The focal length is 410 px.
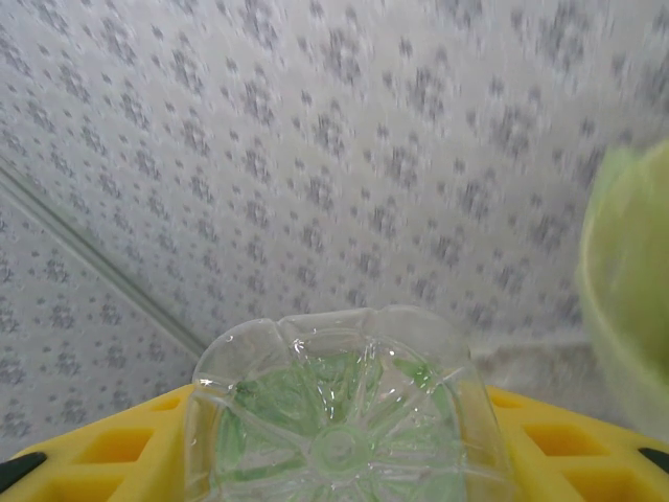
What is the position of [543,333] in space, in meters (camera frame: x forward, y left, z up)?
(0.543, -0.277, -0.109)

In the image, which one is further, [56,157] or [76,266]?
[76,266]

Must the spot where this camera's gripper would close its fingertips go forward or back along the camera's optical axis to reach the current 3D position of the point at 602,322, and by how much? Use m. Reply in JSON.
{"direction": "forward", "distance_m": 0.103}

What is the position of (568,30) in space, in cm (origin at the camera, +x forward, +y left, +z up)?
(31.0, -17.8, 16.9)

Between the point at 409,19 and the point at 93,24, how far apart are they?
35.5cm

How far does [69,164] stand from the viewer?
0.65 m

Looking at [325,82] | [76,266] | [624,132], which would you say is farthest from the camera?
[76,266]

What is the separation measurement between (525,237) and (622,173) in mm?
208

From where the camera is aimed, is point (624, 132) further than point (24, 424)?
No

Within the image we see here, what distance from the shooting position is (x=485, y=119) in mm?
379

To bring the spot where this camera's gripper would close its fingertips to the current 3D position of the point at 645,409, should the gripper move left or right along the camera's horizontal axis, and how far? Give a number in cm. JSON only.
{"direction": "right", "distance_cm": 12.8}

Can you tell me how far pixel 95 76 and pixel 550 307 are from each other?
64.0 cm

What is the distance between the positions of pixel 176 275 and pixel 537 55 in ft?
2.25

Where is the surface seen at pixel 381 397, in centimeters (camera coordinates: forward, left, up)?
(7.9, -0.9, -2.8)

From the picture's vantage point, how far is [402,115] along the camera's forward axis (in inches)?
15.88

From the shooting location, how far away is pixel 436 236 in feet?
1.63

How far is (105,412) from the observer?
30.78 inches

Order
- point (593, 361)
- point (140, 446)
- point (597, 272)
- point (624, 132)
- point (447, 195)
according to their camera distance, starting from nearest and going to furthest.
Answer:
1. point (140, 446)
2. point (597, 272)
3. point (624, 132)
4. point (447, 195)
5. point (593, 361)

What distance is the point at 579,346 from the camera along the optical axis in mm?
502

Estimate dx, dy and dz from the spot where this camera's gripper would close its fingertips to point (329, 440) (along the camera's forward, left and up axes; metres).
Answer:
(-0.019, 0.002, 0.001)

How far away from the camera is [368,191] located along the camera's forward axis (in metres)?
0.48

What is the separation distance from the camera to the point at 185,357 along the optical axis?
0.94 m

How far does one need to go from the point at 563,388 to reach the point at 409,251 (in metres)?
0.24

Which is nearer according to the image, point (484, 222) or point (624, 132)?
point (624, 132)

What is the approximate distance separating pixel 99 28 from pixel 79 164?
259mm

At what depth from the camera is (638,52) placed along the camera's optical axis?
0.31m

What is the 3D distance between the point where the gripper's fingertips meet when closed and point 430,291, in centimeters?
49.5
